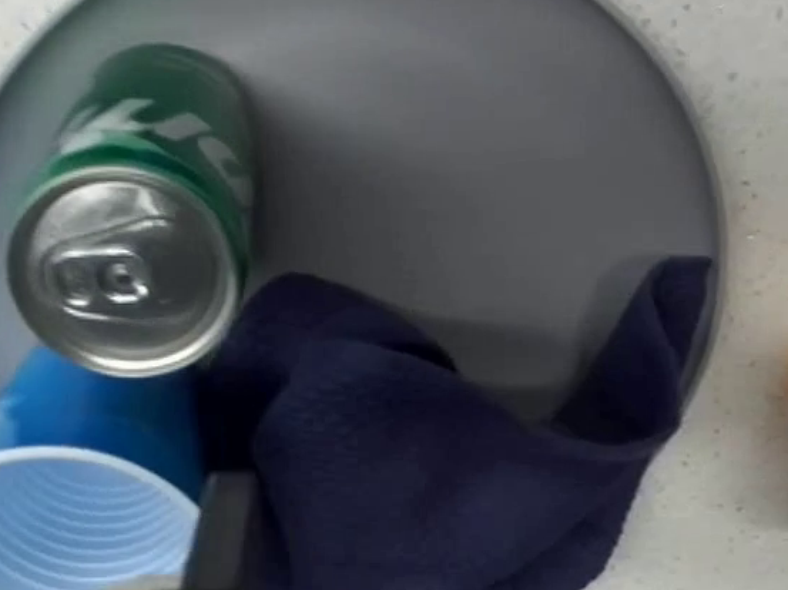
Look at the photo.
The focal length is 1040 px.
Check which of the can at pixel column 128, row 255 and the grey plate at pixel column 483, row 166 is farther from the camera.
grey plate
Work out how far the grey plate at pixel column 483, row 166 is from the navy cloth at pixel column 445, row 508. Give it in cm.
11.3
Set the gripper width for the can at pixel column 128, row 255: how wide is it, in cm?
5.1
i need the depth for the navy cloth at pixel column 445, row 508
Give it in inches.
13.3
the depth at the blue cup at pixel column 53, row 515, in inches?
12.2
